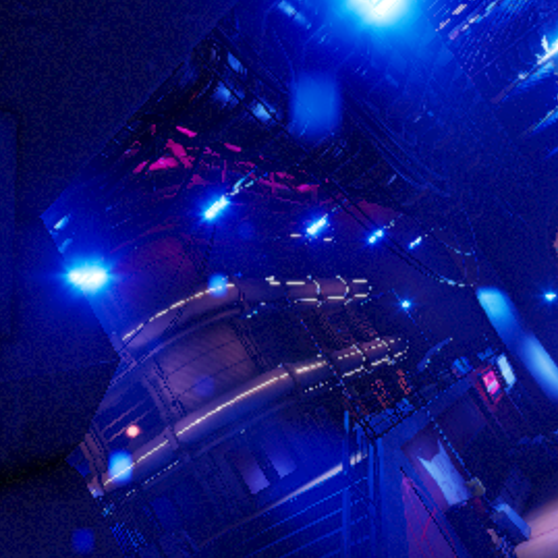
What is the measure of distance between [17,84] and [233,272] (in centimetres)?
3154

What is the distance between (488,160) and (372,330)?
65.3 ft

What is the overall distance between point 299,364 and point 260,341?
2.25 metres

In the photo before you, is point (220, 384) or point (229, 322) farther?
point (229, 322)

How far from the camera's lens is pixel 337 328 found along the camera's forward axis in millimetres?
41437

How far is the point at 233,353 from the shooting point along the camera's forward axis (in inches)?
1134

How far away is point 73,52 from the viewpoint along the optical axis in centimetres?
271

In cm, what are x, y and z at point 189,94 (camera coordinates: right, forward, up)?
(-131, 947, 249)

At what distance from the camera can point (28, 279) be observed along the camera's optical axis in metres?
3.20

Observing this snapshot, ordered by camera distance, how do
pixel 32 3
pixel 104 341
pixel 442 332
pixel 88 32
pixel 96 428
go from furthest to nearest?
pixel 442 332, pixel 96 428, pixel 104 341, pixel 88 32, pixel 32 3

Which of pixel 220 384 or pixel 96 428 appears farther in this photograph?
pixel 96 428

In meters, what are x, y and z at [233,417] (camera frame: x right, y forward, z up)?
(-1.98, 26.58, -5.75)

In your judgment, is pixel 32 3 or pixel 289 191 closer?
pixel 32 3

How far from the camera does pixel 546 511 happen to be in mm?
21742

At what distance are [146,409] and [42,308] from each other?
26.6m

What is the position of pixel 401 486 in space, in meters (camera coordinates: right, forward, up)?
(3.03, 17.19, -5.41)

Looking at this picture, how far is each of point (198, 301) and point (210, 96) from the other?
18861 mm

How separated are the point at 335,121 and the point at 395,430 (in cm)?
941

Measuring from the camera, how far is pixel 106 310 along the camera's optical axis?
95.2ft

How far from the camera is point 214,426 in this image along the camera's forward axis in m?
26.4

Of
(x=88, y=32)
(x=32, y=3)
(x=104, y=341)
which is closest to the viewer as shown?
(x=32, y=3)

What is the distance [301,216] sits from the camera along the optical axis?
40.0 m

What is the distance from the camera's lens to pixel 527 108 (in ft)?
95.1
